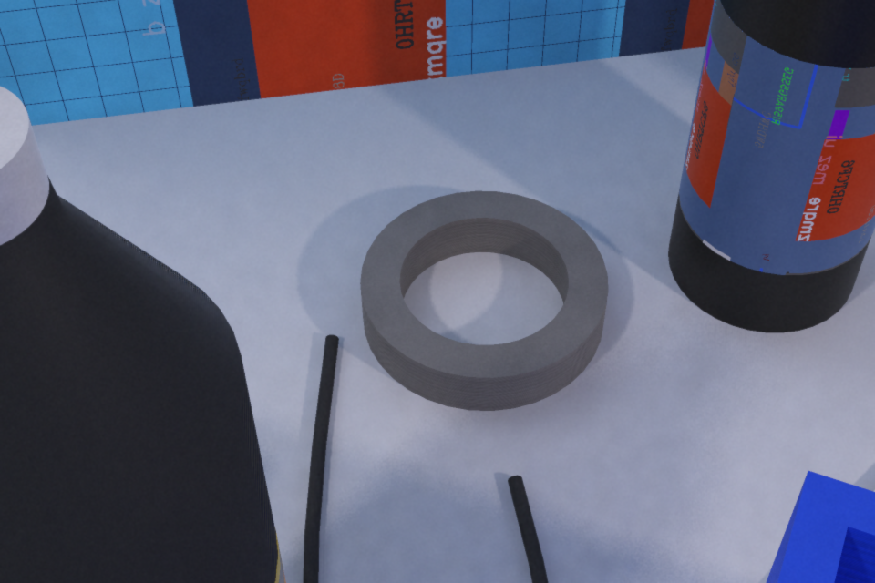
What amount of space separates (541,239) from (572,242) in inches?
0.58

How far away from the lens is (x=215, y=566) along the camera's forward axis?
0.992 ft

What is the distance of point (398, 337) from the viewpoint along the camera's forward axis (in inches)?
22.47

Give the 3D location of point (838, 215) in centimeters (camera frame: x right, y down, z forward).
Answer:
(16.6, -3.1, 54.5)

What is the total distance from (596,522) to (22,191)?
0.351 m

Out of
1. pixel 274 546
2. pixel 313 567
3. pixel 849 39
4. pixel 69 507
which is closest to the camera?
pixel 69 507

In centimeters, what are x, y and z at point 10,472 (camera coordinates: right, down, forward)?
(-8.3, 3.5, 25.7)

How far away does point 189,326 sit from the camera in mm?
284

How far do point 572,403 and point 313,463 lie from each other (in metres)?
0.116

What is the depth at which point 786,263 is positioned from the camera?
1.856ft

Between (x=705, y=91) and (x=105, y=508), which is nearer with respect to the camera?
(x=105, y=508)

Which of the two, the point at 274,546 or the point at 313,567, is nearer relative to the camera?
the point at 274,546

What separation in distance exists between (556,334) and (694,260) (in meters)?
0.077

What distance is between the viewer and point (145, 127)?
0.695 m

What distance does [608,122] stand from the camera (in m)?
0.695

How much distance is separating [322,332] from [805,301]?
0.713 feet

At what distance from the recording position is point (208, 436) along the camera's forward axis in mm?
281

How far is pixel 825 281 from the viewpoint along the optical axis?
1.901ft

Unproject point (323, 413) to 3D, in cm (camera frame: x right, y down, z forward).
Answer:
(-4.9, 5.2, 56.7)

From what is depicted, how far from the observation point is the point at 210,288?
622 millimetres

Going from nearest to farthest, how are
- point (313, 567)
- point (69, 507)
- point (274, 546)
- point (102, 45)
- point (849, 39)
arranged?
point (69, 507)
point (274, 546)
point (849, 39)
point (313, 567)
point (102, 45)

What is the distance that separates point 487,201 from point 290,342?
114 mm
